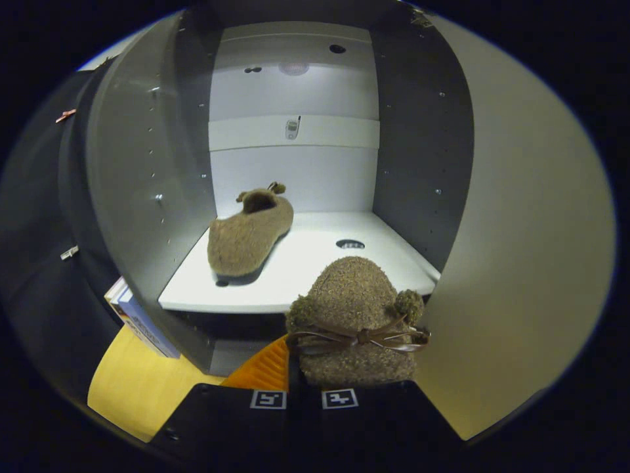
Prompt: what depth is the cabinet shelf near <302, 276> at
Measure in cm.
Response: Approximately 23.7 cm.

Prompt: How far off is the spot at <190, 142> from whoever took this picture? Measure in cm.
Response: Approximately 26.8 cm.

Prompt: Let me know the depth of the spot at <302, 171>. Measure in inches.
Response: Approximately 16.2 in.

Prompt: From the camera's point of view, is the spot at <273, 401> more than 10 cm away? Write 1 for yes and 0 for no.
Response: 0

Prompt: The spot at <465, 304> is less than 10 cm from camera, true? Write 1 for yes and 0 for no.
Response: 0

